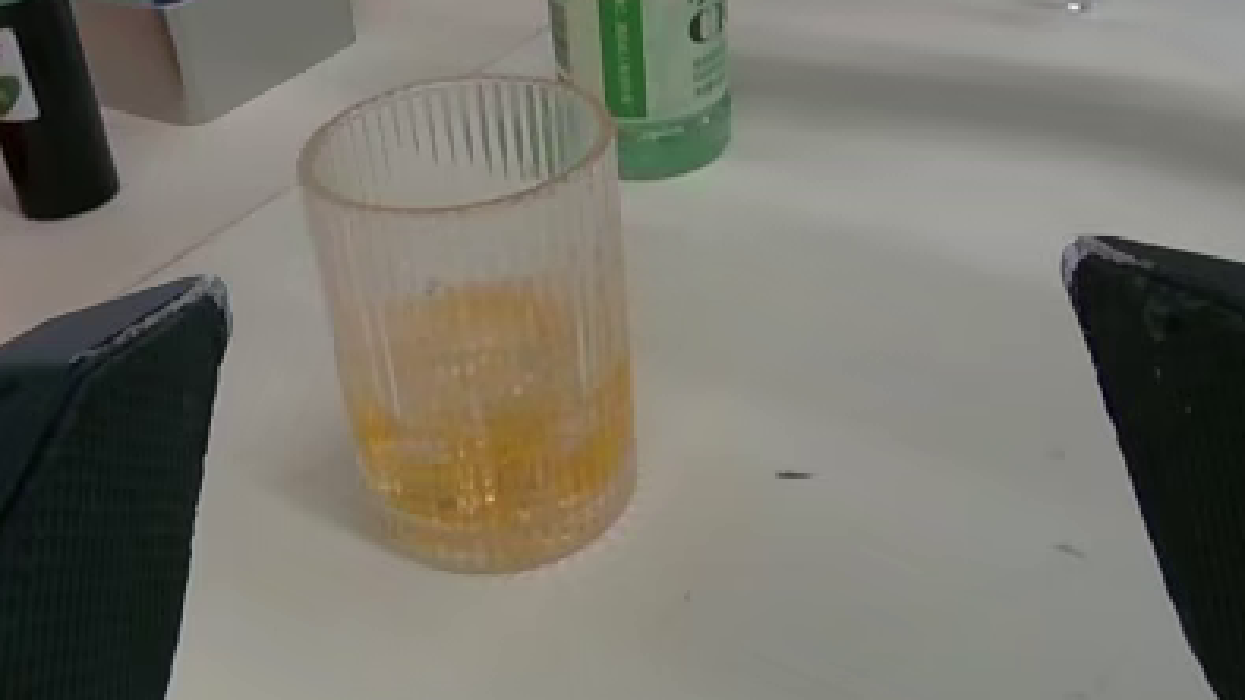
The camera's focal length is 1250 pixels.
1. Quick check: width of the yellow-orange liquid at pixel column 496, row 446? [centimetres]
6.2
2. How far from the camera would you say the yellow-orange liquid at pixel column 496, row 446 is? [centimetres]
26.5
